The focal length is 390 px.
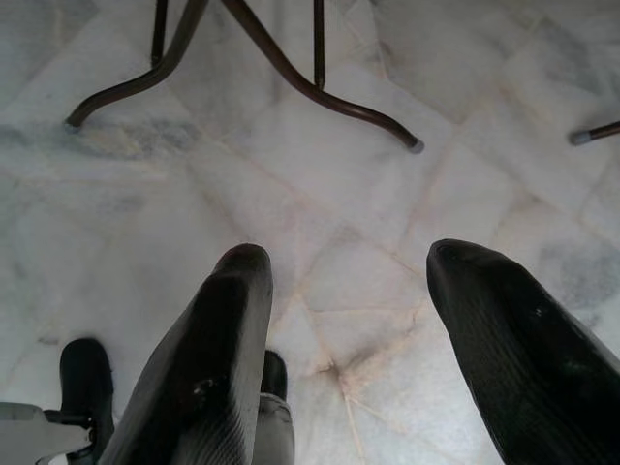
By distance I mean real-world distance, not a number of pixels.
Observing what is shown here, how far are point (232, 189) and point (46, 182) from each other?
1.079 feet

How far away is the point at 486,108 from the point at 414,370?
1.805 ft

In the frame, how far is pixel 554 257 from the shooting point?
727 mm

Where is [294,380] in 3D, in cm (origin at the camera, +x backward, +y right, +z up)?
(-64.3, -2.4, -24.9)

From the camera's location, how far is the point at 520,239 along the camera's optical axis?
2.392 ft

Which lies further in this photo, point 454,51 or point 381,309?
point 454,51

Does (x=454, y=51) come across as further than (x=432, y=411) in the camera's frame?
Yes

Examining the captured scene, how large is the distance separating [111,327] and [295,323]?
30.4 centimetres

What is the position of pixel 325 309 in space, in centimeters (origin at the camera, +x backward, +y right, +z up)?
(-67.3, 2.7, -13.8)

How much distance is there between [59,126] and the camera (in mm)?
717

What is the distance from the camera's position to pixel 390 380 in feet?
2.140

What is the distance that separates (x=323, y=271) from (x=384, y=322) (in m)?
0.136

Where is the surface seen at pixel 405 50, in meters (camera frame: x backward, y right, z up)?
(-0.833, 0.205, 0.380)

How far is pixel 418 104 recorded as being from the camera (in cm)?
79.1

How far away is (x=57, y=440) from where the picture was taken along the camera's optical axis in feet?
1.601

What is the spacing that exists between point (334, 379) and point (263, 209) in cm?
31.5

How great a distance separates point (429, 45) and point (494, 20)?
17.2cm

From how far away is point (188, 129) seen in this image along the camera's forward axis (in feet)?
2.396

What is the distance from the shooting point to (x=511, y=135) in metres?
0.799

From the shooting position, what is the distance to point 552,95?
0.843m
